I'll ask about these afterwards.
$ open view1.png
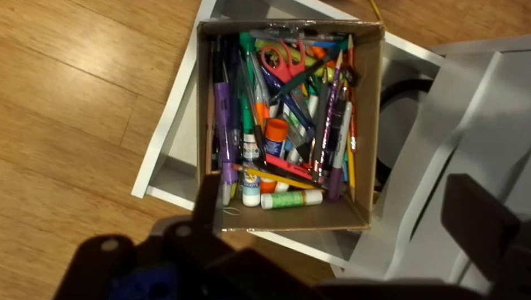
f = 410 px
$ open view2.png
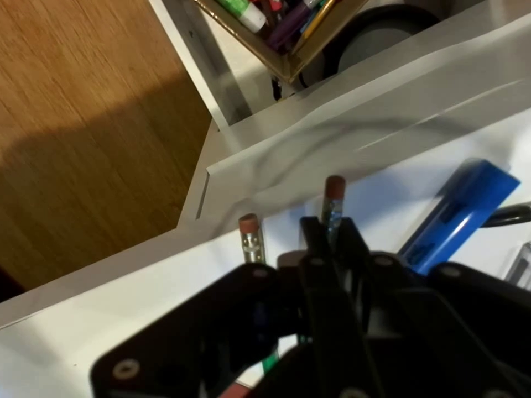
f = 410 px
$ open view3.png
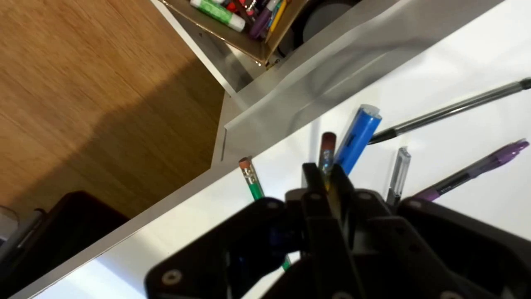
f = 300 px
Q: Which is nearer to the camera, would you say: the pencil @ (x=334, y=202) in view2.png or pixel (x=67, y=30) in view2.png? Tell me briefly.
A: That would be the pencil @ (x=334, y=202) in view2.png.
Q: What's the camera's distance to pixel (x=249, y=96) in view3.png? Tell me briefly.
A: 0.458 m.
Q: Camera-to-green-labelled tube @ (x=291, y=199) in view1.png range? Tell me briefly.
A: Its depth is about 0.528 m.
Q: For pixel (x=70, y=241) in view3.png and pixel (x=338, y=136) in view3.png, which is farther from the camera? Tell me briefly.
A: Pixel (x=70, y=241) in view3.png, I'd say.
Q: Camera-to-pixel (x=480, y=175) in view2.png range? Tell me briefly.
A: Maybe 0.182 m.
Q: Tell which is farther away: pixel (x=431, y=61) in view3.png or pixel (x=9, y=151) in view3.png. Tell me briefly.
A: Pixel (x=9, y=151) in view3.png is further away.
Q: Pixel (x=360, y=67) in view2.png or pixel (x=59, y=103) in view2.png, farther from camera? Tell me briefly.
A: The farther one is pixel (x=59, y=103) in view2.png.
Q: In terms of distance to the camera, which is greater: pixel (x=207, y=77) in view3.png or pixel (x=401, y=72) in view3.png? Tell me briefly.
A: Pixel (x=207, y=77) in view3.png, I'd say.
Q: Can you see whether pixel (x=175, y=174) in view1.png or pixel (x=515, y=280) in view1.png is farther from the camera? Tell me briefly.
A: That's pixel (x=175, y=174) in view1.png.
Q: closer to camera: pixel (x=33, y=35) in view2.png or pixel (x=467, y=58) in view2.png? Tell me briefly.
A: Pixel (x=467, y=58) in view2.png, it seems.
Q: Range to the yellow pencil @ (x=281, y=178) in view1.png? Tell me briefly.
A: Around 0.523 m.
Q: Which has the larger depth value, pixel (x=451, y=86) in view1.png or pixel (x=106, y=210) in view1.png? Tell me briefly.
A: My answer is pixel (x=106, y=210) in view1.png.
